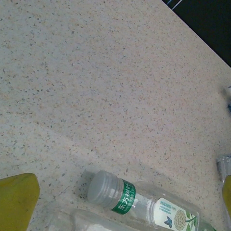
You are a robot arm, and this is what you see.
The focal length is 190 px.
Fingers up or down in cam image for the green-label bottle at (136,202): down
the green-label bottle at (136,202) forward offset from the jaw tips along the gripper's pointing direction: 8.8 centimeters
